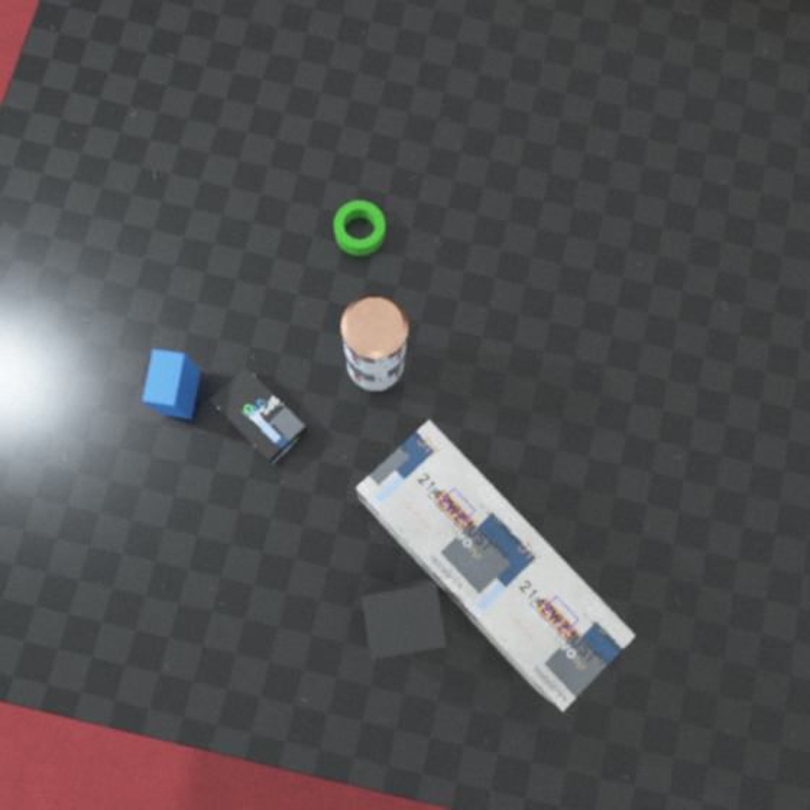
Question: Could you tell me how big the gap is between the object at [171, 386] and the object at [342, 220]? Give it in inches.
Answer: About 7.2 in.

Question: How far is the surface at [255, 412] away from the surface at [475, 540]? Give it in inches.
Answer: About 9.5 in.

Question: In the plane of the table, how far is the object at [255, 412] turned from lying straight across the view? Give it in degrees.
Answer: About 45°.

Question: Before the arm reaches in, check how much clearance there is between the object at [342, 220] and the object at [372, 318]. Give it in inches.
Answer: About 3.4 in.

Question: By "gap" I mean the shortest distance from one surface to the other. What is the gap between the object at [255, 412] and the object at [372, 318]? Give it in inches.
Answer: About 2.5 in.

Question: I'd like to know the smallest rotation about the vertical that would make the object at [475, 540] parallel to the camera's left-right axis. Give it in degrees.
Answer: About 47°.

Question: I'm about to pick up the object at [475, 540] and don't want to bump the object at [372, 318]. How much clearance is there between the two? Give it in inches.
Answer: About 2.4 in.

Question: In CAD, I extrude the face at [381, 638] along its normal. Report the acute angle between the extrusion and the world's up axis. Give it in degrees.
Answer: About 0°.

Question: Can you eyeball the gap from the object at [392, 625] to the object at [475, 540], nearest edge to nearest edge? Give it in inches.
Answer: About 0.2 in.

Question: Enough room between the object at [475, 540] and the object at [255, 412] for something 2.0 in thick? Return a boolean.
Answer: True

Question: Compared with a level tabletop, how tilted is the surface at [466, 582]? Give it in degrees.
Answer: About 0°.

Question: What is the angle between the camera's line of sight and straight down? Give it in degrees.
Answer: About 11°.

